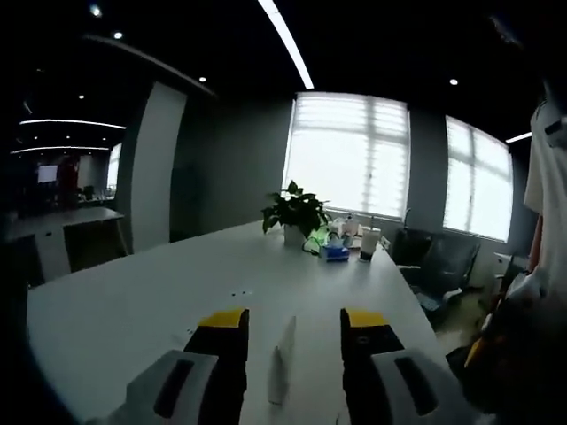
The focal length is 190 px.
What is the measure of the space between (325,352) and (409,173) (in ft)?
8.164

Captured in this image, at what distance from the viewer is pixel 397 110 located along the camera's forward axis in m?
2.031

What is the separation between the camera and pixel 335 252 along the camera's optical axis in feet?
2.991

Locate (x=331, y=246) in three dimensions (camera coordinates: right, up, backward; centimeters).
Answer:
(20.0, -11.4, -92.9)

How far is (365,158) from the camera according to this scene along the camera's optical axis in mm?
2279

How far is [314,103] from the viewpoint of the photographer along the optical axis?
235.5 centimetres

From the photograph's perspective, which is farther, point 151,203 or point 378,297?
point 151,203

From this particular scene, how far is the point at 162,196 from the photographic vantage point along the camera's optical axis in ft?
7.028

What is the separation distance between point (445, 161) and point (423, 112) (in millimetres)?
790

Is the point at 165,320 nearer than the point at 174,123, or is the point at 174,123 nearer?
the point at 165,320

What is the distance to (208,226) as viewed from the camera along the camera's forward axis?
285.6 cm

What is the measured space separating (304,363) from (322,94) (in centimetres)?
297.8

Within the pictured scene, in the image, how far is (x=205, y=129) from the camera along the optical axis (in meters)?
2.707

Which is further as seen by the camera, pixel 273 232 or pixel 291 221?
pixel 273 232

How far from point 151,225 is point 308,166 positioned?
2.352 m

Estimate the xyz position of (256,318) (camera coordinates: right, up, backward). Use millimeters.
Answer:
(-89, -235, -419)

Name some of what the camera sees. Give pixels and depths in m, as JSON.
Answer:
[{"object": "potted plant", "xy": [296, 212], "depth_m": 1.057}, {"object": "blue box", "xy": [335, 253], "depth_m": 0.908}, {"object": "cup", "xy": [368, 243], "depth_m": 0.915}]

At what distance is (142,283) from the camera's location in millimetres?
434
